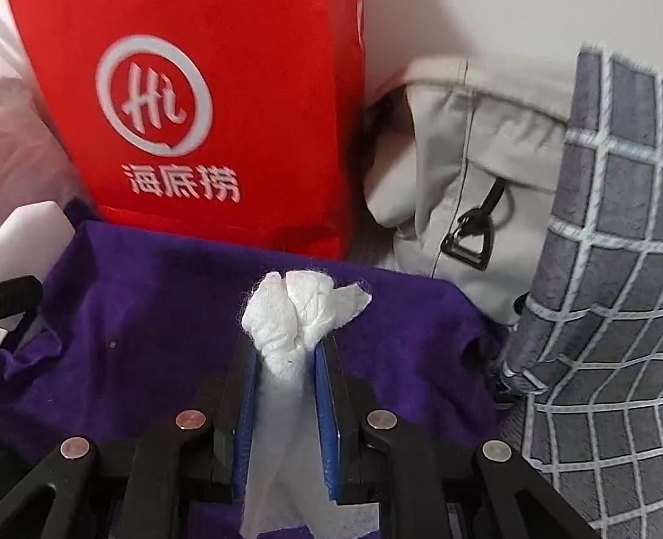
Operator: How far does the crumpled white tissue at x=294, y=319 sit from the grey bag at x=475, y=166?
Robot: 6.2 inches
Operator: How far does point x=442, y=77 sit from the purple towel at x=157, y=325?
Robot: 10.2 inches
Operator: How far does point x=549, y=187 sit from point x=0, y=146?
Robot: 16.2 inches
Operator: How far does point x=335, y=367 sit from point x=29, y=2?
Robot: 11.1 inches
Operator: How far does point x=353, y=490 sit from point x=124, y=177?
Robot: 10.7 inches
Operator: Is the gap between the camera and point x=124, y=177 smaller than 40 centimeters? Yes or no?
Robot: yes
